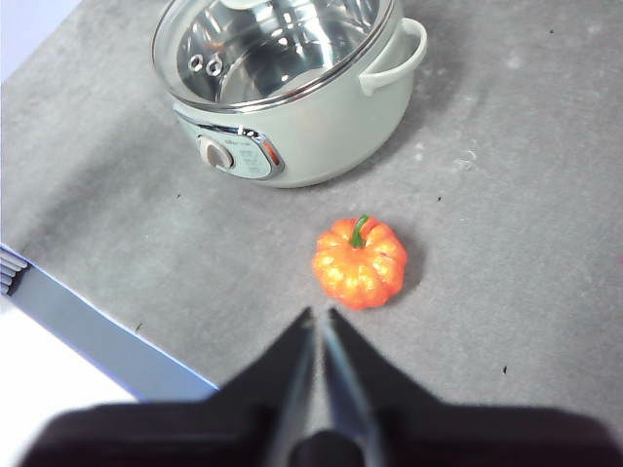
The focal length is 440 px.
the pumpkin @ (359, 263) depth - 364 mm
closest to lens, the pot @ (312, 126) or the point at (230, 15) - the pot @ (312, 126)
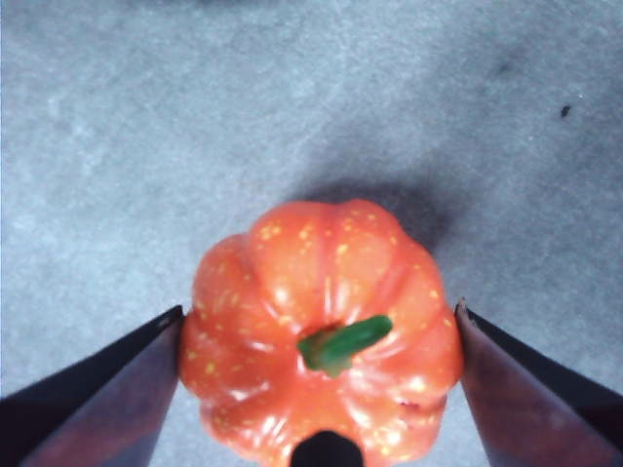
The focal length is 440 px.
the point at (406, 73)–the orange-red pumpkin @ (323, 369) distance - 105 mm
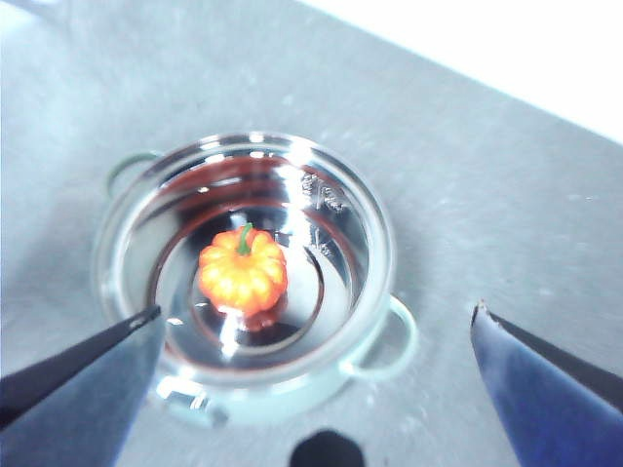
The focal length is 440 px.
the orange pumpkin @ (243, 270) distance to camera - 373 mm
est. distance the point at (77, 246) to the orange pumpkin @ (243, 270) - 244 mm
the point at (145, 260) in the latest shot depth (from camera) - 409 mm
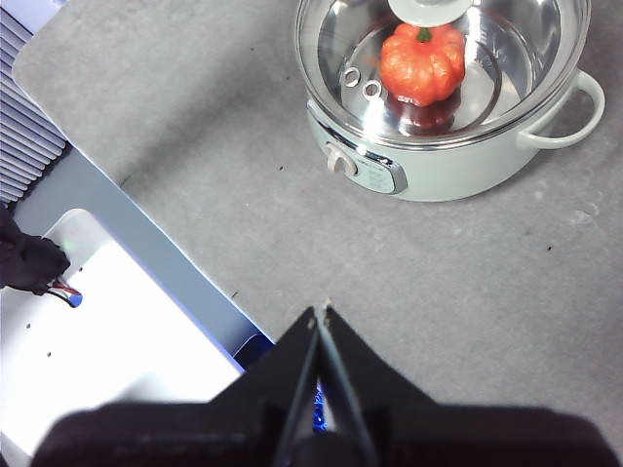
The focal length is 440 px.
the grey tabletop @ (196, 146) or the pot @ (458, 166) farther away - the grey tabletop
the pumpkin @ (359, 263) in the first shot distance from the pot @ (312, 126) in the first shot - 126 mm
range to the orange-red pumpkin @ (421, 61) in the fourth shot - 395 mm
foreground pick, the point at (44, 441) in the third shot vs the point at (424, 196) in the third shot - the point at (44, 441) in the third shot
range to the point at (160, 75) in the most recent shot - 615 mm
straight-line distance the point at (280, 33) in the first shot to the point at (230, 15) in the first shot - 62 mm
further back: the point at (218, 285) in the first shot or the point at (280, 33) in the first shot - the point at (280, 33) in the first shot
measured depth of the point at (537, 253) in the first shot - 373 mm
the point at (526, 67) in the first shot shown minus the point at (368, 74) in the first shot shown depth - 103 mm
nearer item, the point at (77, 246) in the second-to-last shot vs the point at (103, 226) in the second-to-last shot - the point at (103, 226) in the second-to-last shot
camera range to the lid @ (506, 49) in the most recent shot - 445 mm
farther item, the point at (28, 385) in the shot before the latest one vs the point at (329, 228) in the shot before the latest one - the point at (329, 228) in the shot before the latest one
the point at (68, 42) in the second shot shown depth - 162 mm
